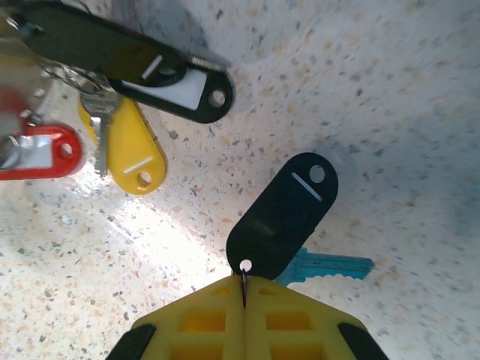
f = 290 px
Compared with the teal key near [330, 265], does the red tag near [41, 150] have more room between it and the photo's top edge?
no

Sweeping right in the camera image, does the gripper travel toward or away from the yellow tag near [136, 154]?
away from

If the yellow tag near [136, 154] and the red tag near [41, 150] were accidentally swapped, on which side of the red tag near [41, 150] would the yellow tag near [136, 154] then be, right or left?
left

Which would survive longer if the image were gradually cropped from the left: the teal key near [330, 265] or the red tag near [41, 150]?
the teal key

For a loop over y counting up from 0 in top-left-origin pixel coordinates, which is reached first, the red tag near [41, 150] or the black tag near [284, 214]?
the red tag

